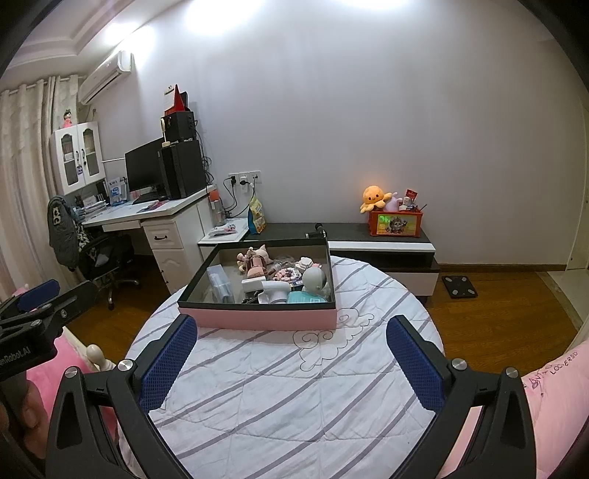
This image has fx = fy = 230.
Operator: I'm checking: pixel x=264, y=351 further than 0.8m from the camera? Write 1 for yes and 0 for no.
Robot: 0
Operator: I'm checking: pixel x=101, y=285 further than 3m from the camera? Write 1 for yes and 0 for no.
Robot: 0
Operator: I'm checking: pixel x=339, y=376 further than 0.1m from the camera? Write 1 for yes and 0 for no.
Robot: 1
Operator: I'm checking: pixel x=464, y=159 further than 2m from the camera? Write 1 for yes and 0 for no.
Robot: 0
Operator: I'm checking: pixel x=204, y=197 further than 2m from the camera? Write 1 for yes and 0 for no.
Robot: 0
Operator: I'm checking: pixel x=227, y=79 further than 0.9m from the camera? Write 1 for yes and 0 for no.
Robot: 1
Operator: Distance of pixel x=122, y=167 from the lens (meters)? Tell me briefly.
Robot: I'd estimate 1.705m.
